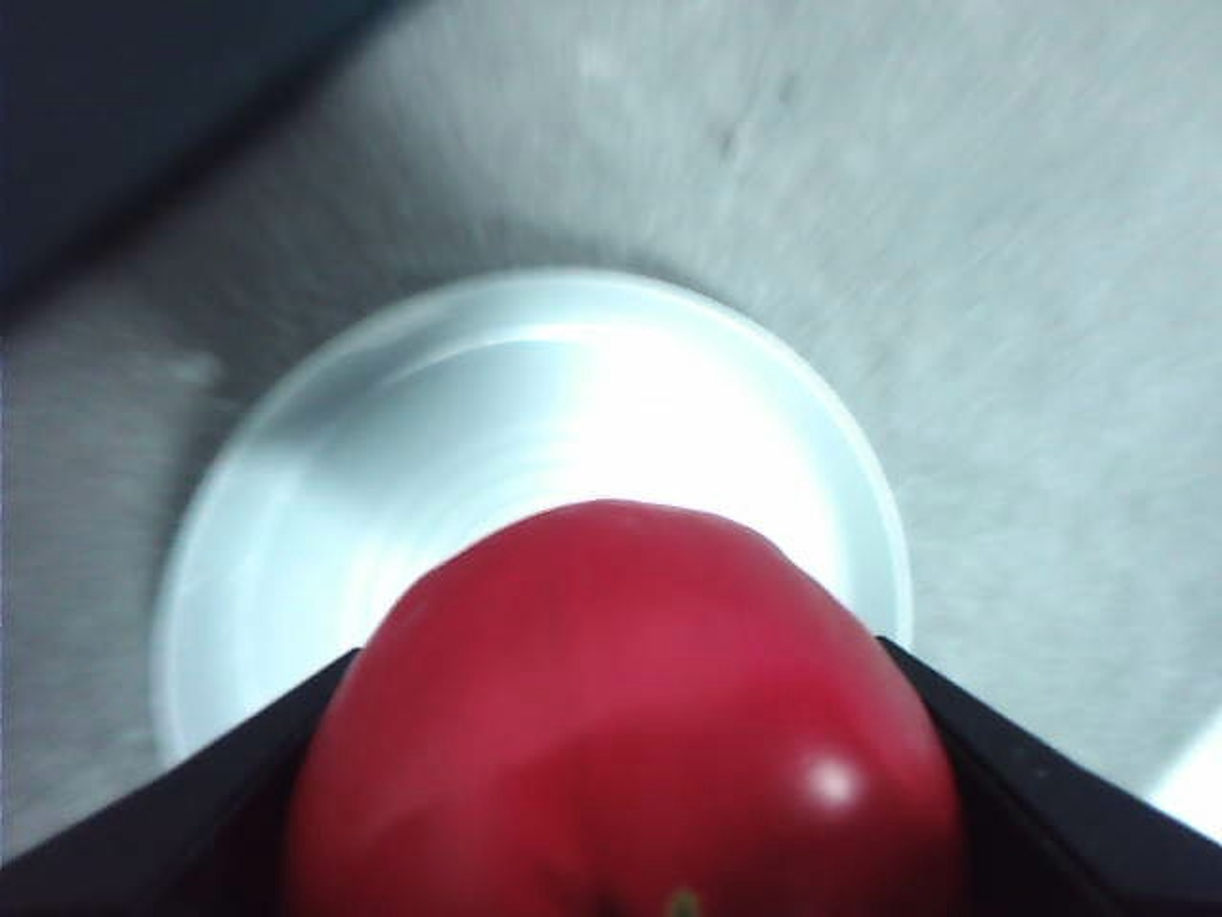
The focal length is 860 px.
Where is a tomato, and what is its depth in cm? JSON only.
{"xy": [623, 719], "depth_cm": 7.4}
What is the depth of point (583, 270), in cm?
21.7
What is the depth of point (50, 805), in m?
0.21
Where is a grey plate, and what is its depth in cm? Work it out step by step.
Position in the image: (287, 518)
Opposite edges: (172, 548), (861, 434)
Span in the image = sqrt((861 - 172)**2 + (548 - 434)**2) = 698 px
True span ~ 17.6 cm
Distance = focal length * true span / span in the image = 860 * 17.6 / 698 = 21.7 cm
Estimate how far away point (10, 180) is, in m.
0.20
